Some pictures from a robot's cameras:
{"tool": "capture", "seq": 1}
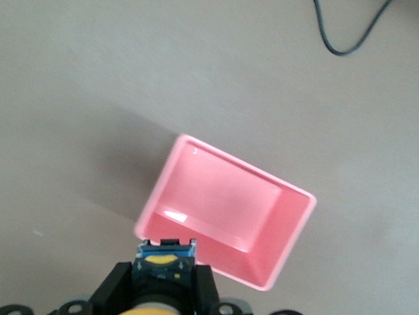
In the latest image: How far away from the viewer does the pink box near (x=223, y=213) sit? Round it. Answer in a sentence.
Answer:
The depth of the pink box near (x=223, y=213) is 0.39 m.
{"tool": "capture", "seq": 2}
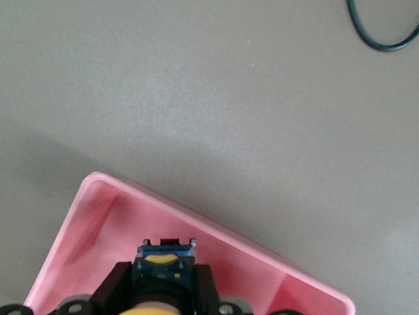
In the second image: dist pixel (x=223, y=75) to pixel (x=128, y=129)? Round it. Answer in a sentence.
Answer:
distance from pixel (x=223, y=75) to pixel (x=128, y=129) is roughly 0.07 m
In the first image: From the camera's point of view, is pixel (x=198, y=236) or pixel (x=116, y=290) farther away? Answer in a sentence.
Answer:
From the camera's viewpoint, the farther of pixel (x=116, y=290) and pixel (x=198, y=236) is pixel (x=198, y=236).
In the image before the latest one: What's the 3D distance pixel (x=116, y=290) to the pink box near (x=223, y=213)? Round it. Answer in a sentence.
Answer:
The straight-line distance between pixel (x=116, y=290) and the pink box near (x=223, y=213) is 0.27 m.
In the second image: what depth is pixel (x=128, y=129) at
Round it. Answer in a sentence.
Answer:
The distance from the camera to pixel (x=128, y=129) comes out to 0.22 m.
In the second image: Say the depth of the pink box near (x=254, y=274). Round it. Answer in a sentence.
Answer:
The estimated depth of the pink box near (x=254, y=274) from the camera is 0.23 m.
